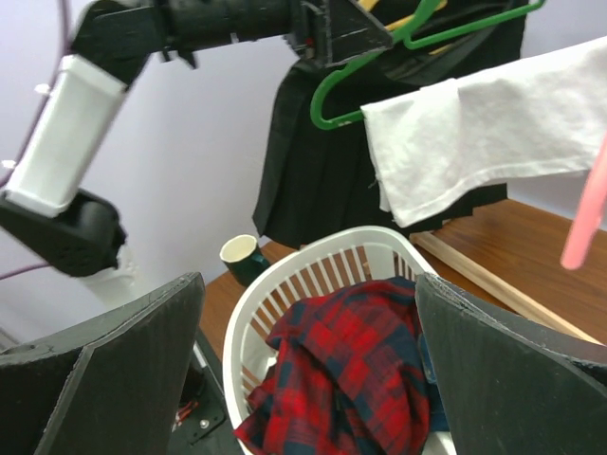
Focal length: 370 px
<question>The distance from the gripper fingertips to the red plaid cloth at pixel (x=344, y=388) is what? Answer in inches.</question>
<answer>13.4 inches</answer>
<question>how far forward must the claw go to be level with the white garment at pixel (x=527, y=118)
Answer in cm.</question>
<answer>32.8 centimeters</answer>
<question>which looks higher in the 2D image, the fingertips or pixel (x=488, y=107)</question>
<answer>Pixel (x=488, y=107)</answer>
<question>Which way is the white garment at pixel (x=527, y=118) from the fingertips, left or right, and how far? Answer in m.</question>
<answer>Right 0.274 meters</answer>
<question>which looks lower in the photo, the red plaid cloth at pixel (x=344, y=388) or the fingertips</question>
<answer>The red plaid cloth at pixel (x=344, y=388)</answer>
